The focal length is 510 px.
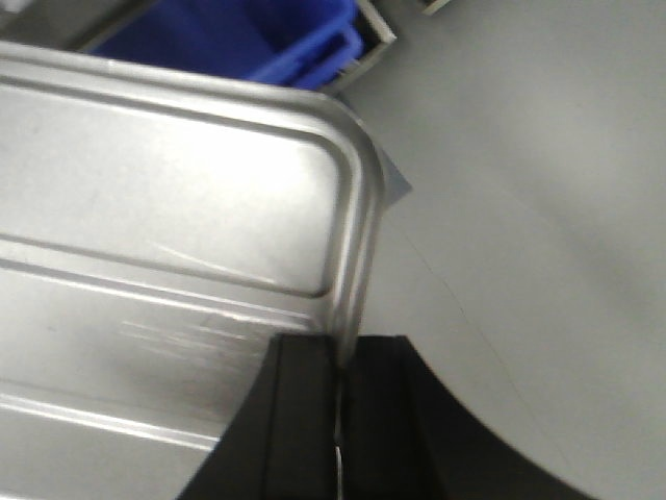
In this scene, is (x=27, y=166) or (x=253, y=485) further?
(x=27, y=166)

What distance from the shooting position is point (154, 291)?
0.386 feet

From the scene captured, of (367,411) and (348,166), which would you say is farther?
(348,166)

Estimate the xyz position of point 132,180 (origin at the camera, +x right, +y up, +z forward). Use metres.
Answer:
(-0.046, 0.012, 0.119)

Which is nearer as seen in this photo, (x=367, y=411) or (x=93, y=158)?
(x=367, y=411)

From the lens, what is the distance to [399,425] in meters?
0.08

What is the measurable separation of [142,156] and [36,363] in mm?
56

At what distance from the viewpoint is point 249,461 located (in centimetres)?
6.9

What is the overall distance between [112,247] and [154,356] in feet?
0.09

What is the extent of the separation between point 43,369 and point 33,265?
2.7cm

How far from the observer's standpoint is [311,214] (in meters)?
0.11

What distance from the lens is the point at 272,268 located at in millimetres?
115

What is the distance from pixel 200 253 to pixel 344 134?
4.2 centimetres

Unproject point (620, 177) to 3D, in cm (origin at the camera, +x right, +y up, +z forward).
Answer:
(53.7, 10.5, 96.4)

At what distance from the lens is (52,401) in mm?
126

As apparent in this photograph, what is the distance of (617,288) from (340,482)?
3.457 feet

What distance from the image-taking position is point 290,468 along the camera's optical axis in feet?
0.23

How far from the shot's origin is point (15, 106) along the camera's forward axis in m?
0.12

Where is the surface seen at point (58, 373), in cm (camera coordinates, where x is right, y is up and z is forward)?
(-6.5, -3.3, 12.4)

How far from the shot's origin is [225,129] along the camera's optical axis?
115 millimetres

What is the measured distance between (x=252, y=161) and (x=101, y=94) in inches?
1.48
